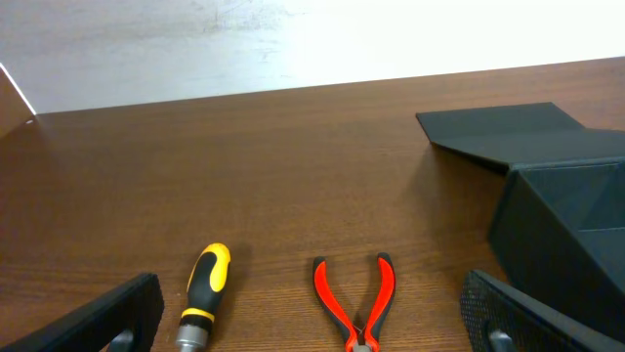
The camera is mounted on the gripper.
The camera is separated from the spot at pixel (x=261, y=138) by 19 in.
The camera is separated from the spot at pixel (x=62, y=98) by 24 in.
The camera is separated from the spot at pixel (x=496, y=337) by 3 in.
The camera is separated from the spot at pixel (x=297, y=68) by 23 in.
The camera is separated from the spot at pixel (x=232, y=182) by 16 in.
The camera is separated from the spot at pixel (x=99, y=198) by 15 in.
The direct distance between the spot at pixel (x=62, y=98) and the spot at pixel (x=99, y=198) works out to 14 in.
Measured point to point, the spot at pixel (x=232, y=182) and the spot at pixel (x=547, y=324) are 14 in apart.
